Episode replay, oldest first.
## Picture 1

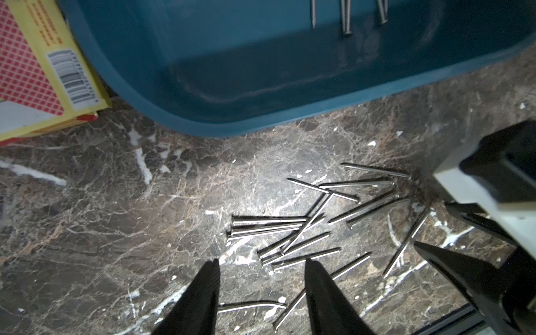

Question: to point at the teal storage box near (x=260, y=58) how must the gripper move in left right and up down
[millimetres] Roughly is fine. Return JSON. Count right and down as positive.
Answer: {"right_mm": -2, "down_mm": -90}

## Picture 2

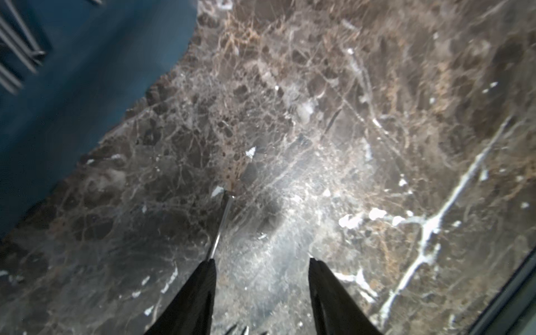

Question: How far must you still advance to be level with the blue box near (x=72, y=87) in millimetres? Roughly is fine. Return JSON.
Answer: {"answer_mm": 29}

